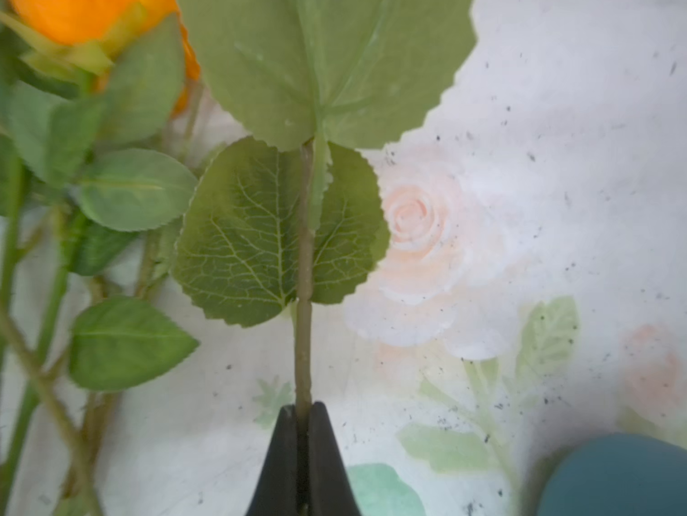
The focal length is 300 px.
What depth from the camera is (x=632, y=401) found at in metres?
0.184

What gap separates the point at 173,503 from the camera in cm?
12.2

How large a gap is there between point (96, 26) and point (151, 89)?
31mm

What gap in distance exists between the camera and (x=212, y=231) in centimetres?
8.8

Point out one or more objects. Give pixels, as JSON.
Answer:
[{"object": "thin green stem", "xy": [304, 270]}]

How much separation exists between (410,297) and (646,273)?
0.469 ft

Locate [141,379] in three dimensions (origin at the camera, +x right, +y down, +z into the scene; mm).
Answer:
(-74, 41, 103)

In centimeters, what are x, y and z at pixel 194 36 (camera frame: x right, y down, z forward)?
(-3.4, -4.7, 6.4)

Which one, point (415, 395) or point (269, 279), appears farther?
point (415, 395)

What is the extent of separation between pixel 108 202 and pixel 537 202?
21.9cm

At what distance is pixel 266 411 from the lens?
13.7 centimetres

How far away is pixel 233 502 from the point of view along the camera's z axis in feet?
0.420

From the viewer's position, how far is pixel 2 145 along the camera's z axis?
12.0cm

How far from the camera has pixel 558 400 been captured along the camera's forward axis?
174mm

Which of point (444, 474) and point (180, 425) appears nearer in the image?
point (180, 425)

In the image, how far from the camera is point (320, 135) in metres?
0.078

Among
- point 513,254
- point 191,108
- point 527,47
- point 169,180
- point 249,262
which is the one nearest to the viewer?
point 249,262

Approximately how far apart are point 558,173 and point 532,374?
109mm
